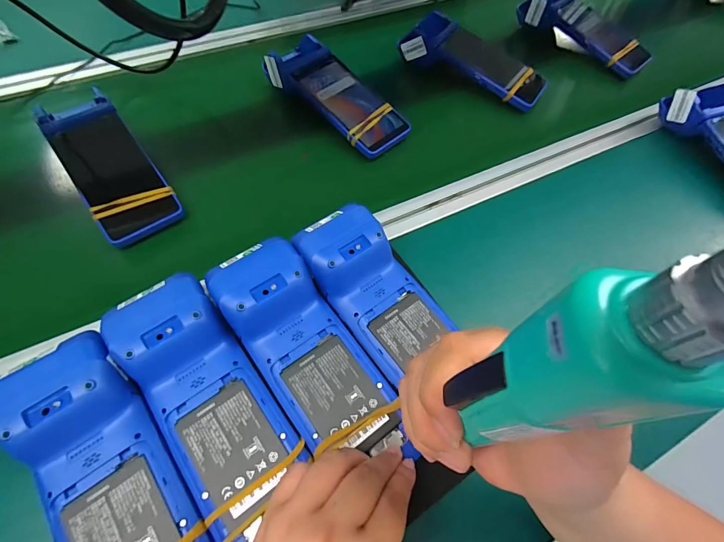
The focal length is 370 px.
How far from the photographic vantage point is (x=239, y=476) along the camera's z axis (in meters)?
0.267

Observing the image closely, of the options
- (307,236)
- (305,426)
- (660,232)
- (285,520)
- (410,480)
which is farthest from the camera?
(660,232)

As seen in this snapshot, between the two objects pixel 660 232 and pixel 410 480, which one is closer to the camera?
pixel 410 480

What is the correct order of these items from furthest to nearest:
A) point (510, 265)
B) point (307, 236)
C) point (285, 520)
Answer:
1. point (510, 265)
2. point (307, 236)
3. point (285, 520)

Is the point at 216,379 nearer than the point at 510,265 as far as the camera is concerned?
Yes

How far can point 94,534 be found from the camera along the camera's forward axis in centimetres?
24.6

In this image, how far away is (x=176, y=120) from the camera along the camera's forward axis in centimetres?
56.9

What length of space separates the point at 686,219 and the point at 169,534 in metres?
0.714

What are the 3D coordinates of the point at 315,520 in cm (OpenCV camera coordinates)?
(-2.5, 13.6, 20.0)

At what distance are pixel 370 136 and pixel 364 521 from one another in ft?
1.348

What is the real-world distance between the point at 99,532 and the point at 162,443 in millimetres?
60

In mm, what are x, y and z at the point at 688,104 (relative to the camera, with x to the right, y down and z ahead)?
(430, -219, 483)

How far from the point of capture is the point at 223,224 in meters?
0.454

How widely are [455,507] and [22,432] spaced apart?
309mm

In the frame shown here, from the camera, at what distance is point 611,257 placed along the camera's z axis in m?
0.650

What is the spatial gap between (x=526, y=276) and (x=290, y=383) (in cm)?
62.3

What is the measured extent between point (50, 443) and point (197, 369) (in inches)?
4.10

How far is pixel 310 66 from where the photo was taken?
0.502 meters

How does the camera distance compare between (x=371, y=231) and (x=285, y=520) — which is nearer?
(x=285, y=520)

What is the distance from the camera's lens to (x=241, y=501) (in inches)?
10.24

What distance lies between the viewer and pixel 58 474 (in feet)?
0.858

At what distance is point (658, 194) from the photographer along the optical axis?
22.08 inches

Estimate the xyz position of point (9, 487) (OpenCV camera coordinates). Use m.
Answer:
(-0.280, 0.172, 0.292)
